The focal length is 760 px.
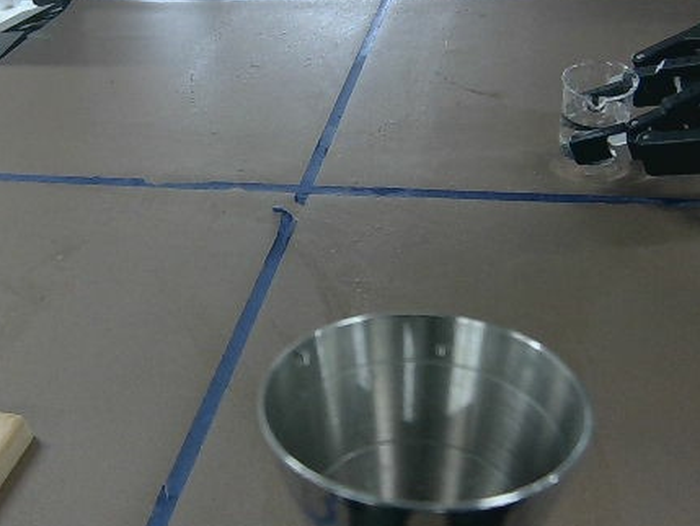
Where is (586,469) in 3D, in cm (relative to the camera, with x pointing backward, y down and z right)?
(-36.0, 9.7, 11.1)

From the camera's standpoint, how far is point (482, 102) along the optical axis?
643 millimetres

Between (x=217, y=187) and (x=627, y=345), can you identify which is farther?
(x=217, y=187)

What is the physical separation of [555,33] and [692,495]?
0.514m

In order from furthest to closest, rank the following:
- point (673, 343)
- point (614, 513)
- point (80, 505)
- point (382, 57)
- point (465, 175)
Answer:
point (382, 57) → point (465, 175) → point (673, 343) → point (80, 505) → point (614, 513)

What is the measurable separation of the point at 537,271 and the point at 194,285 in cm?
21.7

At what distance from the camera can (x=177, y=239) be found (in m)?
0.532

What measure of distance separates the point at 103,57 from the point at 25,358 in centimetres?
44.1

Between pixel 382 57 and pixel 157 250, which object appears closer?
pixel 157 250

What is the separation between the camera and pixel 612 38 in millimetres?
716

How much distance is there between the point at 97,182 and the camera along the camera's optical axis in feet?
1.972

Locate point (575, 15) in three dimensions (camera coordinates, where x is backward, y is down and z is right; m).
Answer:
(-0.765, -0.253, 0.230)

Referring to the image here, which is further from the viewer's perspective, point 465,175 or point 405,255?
point 465,175

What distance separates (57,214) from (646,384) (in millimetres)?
424

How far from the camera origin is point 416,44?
74.5cm

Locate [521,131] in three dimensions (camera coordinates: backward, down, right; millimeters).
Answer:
(-599, -105, 136)

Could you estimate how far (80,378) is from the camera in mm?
435

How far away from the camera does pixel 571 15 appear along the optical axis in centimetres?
76.6

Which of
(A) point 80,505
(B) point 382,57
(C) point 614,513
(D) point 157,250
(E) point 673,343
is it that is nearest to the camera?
(C) point 614,513

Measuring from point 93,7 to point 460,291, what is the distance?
678 mm

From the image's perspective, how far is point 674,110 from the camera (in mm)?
491

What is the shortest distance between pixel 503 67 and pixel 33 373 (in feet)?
1.555

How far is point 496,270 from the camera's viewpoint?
47.4cm
